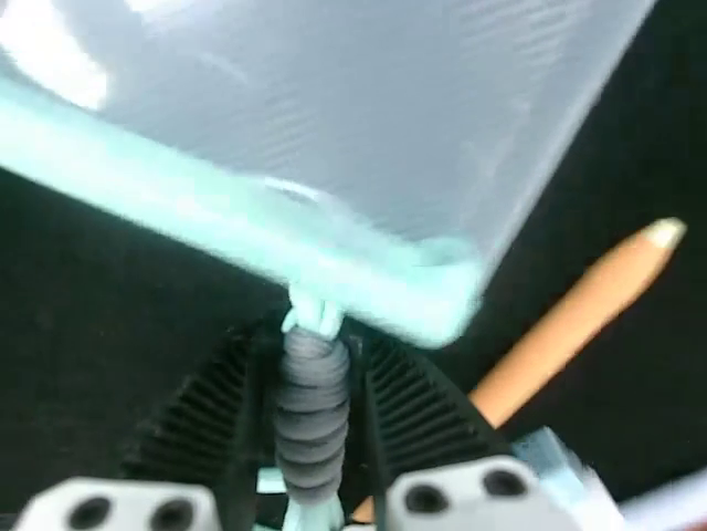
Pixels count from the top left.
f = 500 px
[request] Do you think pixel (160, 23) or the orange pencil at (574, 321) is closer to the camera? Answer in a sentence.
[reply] Of the two, pixel (160, 23) and the orange pencil at (574, 321), the one nearest the camera is pixel (160, 23).
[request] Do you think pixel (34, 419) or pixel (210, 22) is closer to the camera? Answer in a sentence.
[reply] Of the two, pixel (34, 419) and pixel (210, 22), the one nearest the camera is pixel (210, 22).
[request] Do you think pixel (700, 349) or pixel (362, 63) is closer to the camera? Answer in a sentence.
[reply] Of the two, pixel (700, 349) and pixel (362, 63), the one nearest the camera is pixel (362, 63).
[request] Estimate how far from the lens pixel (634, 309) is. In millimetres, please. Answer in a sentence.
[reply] The z-distance from the camera to pixel (634, 309) is 129 millimeters.
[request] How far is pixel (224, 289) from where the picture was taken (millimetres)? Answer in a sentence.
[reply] From the viewpoint of this photo, pixel (224, 289) is 124 millimeters away.
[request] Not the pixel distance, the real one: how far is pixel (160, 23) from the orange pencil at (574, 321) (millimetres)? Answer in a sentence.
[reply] The distance separating pixel (160, 23) and the orange pencil at (574, 321) is roughly 113 millimeters.
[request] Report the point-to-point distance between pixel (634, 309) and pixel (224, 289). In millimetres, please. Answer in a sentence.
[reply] The real-world distance between pixel (634, 309) and pixel (224, 289) is approximately 104 millimeters.
